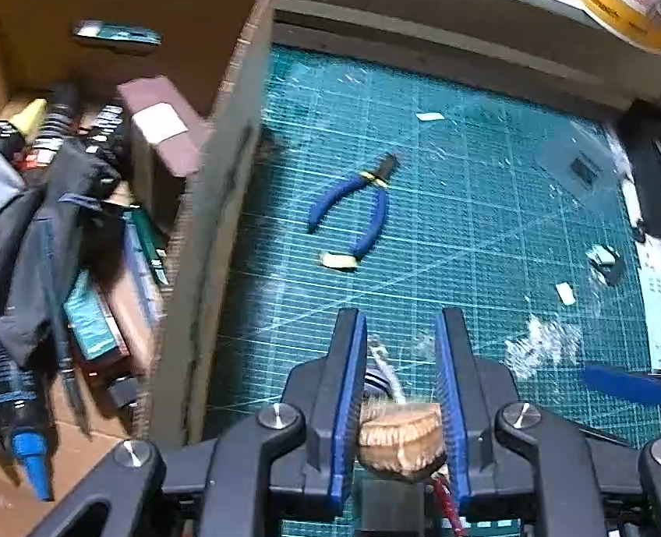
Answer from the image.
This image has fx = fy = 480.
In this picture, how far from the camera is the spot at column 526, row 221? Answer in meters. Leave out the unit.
0.413

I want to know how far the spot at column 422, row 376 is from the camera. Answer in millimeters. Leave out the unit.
337

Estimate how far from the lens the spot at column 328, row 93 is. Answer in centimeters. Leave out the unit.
44.5

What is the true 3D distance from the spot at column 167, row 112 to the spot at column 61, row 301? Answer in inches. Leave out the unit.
5.5

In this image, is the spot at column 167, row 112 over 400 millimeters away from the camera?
No

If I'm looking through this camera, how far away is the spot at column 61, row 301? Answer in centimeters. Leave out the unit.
27.5

